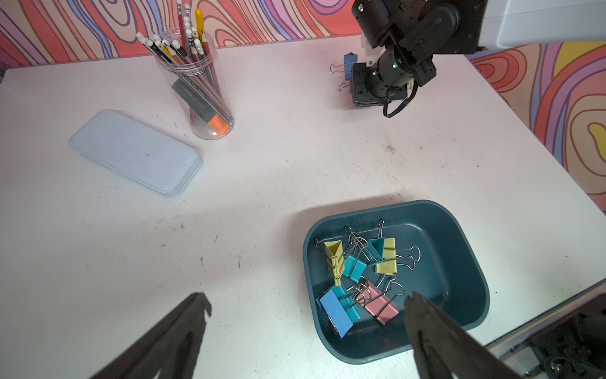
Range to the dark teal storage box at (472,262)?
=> 303 mm
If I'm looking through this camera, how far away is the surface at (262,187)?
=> 385 mm
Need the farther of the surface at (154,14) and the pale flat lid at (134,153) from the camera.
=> the surface at (154,14)
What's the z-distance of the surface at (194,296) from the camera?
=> 91 mm
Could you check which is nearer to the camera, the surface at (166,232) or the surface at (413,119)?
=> the surface at (166,232)
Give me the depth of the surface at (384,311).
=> 301 mm
